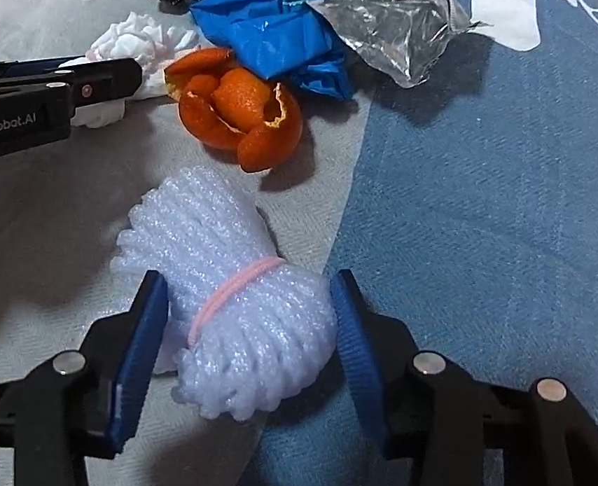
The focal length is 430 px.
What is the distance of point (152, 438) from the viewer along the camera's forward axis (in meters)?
0.136

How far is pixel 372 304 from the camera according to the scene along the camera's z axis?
0.146 meters

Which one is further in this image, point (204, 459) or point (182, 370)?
point (204, 459)

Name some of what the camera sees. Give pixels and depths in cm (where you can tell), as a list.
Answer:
- blue plastic bag [275, 17]: 15.9 cm
- clear crumpled wrapper [395, 17]

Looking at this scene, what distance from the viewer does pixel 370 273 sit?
0.494 ft

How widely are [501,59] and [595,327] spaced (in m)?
0.129

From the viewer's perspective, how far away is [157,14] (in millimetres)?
232

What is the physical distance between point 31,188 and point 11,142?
0.277ft

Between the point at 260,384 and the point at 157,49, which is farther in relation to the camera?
the point at 157,49

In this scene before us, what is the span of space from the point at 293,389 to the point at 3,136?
0.113 meters

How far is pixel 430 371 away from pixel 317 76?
0.122m

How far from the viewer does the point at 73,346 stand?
15.0 cm

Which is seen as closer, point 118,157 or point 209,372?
point 209,372

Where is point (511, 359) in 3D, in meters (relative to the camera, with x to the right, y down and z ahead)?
(0.072, 0.042, 0.131)

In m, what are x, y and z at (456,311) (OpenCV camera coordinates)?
(0.054, 0.025, 0.140)

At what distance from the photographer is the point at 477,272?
144 millimetres

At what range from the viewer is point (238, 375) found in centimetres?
10.9

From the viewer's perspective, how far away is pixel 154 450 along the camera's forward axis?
134 millimetres
